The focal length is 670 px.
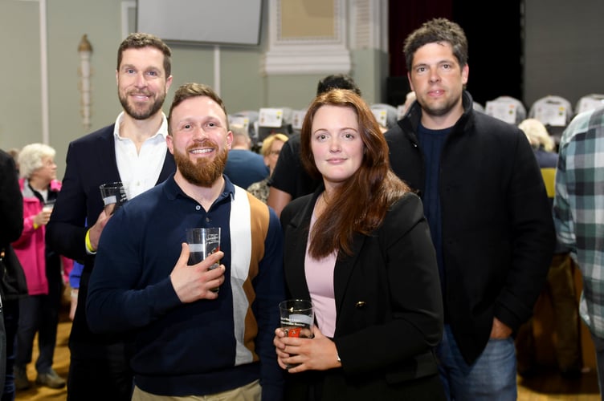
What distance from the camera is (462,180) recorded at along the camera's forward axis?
93.8 inches

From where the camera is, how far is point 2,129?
9766 mm

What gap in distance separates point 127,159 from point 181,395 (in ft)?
3.02

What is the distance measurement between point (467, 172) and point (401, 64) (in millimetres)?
9284

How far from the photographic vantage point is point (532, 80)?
12086 millimetres

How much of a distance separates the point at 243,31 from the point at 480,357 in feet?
29.6

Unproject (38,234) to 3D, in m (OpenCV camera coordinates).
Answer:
(-1.94, 0.25, 4.92)

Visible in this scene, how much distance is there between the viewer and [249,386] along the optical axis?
1.97 m

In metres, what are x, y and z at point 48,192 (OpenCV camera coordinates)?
(-2.01, -0.06, 5.30)

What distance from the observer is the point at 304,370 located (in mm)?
1822

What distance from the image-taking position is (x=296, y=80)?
1054cm

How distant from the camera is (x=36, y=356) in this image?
18.4 feet

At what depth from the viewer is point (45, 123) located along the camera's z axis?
10.1 metres

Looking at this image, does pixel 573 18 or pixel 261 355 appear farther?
pixel 573 18

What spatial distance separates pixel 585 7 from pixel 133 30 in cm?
776

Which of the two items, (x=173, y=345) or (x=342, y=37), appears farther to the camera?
(x=342, y=37)

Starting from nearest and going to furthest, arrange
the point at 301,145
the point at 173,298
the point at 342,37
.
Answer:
the point at 173,298
the point at 301,145
the point at 342,37

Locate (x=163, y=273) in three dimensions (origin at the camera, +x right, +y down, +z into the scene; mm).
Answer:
(-397, 208, 1918)

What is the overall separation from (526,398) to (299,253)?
3.02 meters

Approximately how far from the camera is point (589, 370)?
4.96 metres

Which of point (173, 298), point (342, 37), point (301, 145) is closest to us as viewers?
point (173, 298)

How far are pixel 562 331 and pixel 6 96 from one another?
331 inches

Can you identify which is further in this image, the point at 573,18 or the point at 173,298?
the point at 573,18
